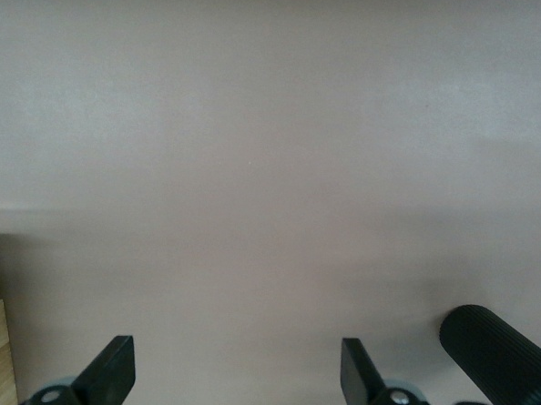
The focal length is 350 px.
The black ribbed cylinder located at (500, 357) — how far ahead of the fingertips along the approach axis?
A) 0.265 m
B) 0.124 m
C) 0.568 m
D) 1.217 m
A) 0.265 m
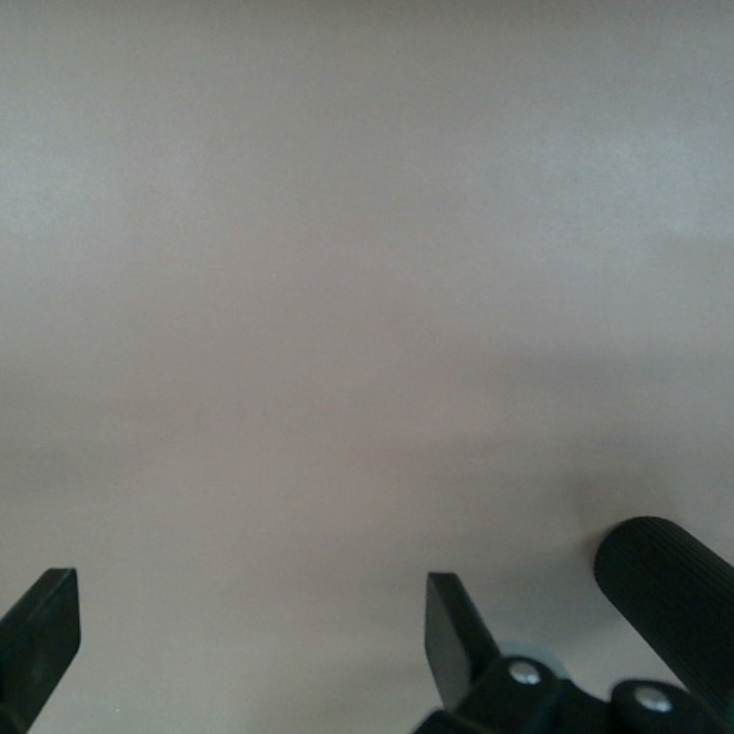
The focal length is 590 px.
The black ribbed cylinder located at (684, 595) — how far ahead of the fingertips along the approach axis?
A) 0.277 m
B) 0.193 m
A) 0.277 m
